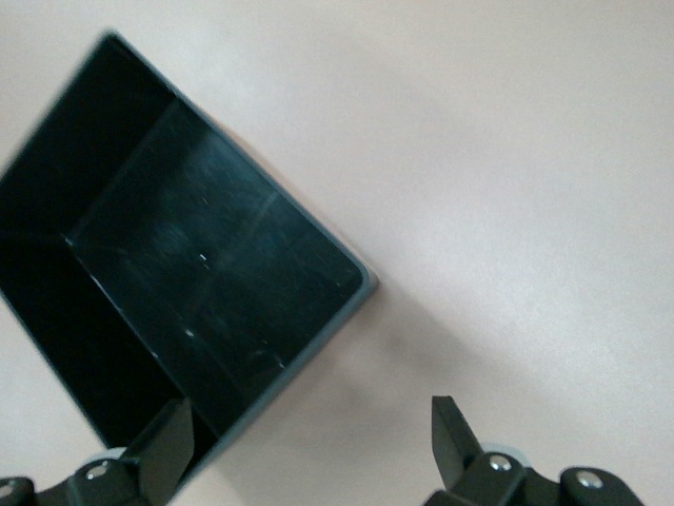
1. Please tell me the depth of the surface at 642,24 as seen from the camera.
The surface at 642,24 has a depth from the camera of 32.5 cm.
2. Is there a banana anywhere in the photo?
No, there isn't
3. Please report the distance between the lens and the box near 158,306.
The estimated depth of the box near 158,306 from the camera is 42.4 cm.
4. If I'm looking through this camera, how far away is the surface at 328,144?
Seen from the camera, the surface at 328,144 lies at a depth of 39.1 cm.
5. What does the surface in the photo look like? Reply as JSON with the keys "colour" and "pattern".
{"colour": "pale beige", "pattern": "plain"}
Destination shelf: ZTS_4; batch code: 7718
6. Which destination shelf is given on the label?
ZTS_4
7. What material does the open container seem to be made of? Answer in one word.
Plastic
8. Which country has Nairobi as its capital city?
Kenya
